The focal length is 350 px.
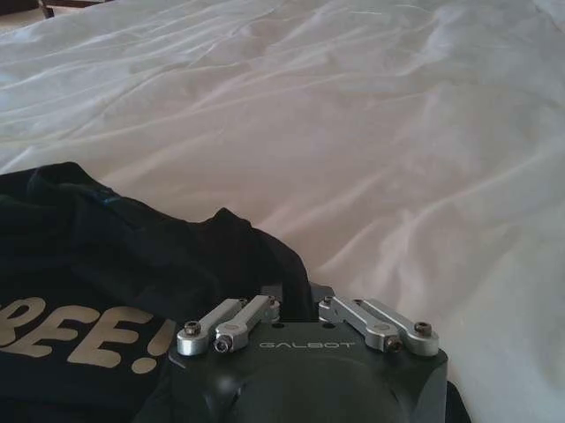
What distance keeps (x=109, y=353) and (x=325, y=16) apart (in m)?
0.838

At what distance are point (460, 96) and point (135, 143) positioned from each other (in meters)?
0.413

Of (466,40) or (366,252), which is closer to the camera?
(366,252)

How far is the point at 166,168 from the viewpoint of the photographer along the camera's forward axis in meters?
0.345

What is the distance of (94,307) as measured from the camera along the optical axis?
0.239 m

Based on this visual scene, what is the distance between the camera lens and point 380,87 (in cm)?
47.9

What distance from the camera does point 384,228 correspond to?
0.955 feet

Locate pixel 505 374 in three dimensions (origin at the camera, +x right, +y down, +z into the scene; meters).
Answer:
(0.126, 0.090, 0.191)

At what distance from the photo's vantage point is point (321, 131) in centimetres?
40.1

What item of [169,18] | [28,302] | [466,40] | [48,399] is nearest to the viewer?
[48,399]

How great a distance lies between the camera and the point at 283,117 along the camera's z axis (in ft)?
1.372

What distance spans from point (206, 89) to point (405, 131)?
28.4 cm

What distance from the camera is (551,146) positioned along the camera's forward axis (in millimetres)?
363

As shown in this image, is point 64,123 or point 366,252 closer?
point 366,252

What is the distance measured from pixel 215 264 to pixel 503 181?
277 mm

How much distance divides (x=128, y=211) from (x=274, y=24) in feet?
2.154

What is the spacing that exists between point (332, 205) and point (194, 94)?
0.288m

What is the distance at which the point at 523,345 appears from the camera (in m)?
0.200

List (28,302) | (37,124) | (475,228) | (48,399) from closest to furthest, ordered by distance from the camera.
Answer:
(48,399) → (28,302) → (475,228) → (37,124)

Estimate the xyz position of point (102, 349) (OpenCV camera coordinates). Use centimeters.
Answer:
(-10.8, 8.3, 20.9)

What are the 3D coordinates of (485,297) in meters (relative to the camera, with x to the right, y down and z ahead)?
(0.137, 0.056, 0.227)

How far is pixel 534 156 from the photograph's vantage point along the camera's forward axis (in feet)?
1.151
